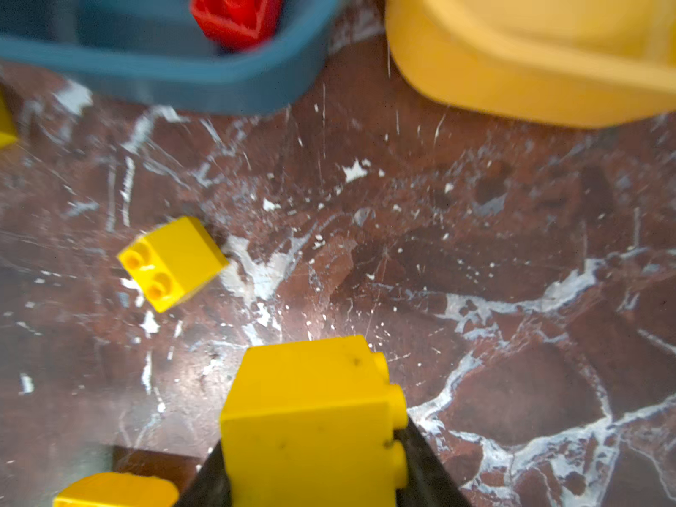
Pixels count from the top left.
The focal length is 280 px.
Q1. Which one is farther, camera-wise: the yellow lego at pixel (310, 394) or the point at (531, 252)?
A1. The point at (531, 252)

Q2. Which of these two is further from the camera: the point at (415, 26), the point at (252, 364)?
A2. The point at (415, 26)

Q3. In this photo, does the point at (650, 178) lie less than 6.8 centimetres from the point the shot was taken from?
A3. No

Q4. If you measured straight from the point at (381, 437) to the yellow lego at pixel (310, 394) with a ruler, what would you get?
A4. Approx. 1.8 centimetres

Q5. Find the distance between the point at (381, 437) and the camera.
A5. Approx. 6.5 centimetres

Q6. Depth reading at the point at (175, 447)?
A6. Approx. 16.4 centimetres

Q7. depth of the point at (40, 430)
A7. Approx. 15.9 centimetres

